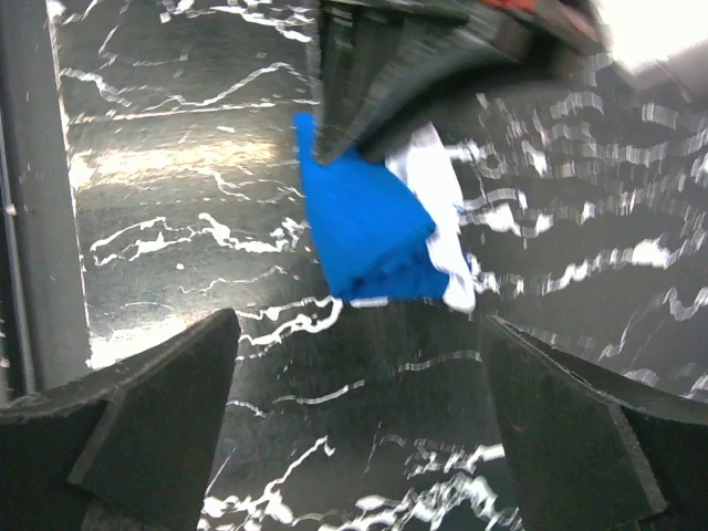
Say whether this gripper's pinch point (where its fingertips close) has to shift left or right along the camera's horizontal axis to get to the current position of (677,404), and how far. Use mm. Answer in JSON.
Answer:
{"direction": "right", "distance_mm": 57}

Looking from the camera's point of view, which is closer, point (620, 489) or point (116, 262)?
point (620, 489)

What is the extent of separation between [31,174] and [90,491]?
24.2 centimetres

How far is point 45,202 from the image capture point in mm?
243

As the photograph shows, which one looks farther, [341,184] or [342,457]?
[342,457]

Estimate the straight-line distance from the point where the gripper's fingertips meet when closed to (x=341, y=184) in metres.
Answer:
0.10

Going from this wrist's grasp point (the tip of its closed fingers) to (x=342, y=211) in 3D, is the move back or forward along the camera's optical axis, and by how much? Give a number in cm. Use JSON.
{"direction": "forward", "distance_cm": 7.5}

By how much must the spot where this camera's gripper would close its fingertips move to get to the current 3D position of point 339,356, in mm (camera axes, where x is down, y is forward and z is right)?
(32, 109, -10)

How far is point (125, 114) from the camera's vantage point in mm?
252

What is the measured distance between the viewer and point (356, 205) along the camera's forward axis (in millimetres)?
222

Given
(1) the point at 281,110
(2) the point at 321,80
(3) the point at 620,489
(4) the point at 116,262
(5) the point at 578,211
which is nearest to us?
(3) the point at 620,489

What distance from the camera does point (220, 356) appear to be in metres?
0.13

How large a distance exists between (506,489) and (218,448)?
17.5cm

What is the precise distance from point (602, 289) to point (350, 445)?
19.2 centimetres

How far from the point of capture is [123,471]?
80 mm

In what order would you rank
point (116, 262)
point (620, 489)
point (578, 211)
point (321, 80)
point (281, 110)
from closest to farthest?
point (620, 489)
point (321, 80)
point (116, 262)
point (281, 110)
point (578, 211)

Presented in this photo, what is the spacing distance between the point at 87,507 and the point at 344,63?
19.1cm

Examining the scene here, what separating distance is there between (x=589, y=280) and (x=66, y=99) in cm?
34.1

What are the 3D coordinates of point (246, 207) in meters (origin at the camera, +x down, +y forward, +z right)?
(-0.037, 0.257, -0.067)

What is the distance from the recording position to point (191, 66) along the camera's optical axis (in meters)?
0.26

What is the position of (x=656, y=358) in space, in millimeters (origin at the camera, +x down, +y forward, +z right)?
(60, 287, 200)

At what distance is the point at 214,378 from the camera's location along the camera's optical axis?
0.417 feet

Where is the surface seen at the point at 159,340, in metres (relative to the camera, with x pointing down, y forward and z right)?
(0.040, 0.244, -0.112)

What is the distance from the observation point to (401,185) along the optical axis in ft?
0.77

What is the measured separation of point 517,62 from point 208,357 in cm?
16.4

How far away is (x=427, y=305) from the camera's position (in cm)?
26.8

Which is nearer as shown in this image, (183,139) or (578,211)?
(183,139)
